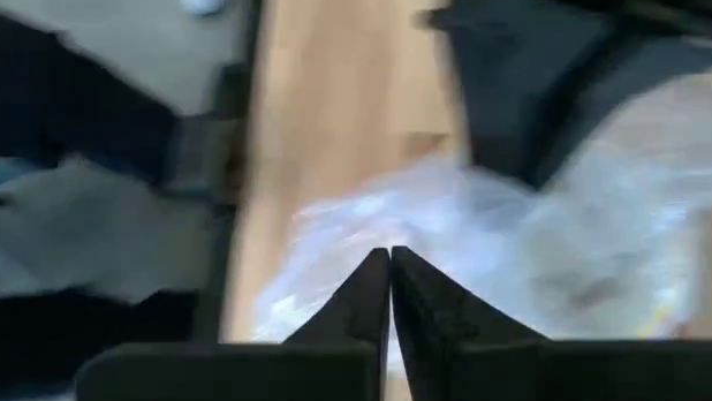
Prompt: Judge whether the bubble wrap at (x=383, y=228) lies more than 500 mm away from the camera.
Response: no

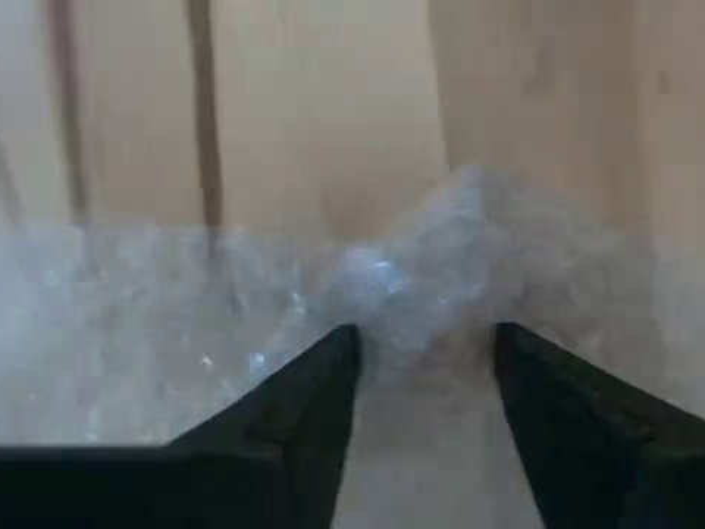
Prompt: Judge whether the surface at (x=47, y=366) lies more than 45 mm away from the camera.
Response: yes

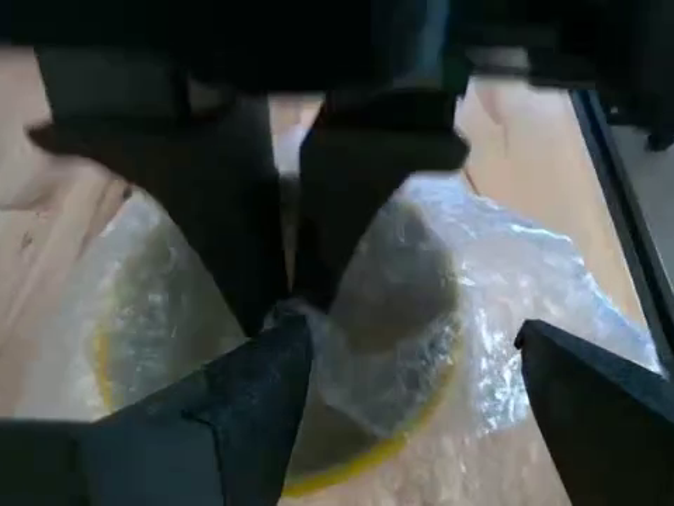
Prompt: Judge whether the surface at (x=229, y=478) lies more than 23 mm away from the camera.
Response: yes

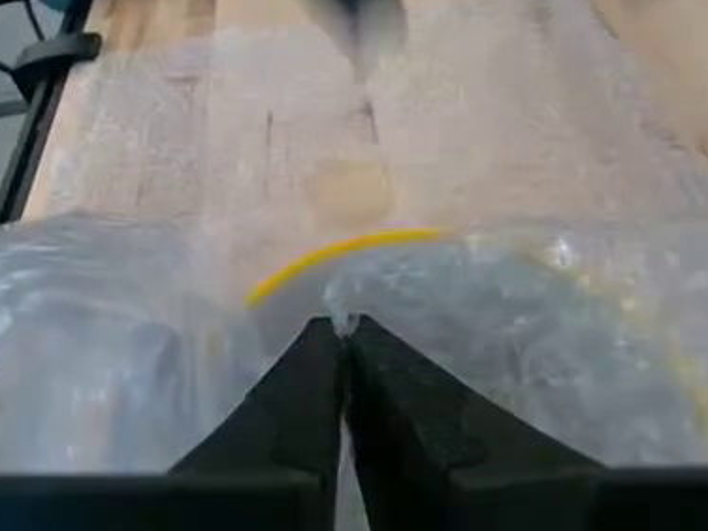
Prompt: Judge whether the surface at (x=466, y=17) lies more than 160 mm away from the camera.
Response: yes

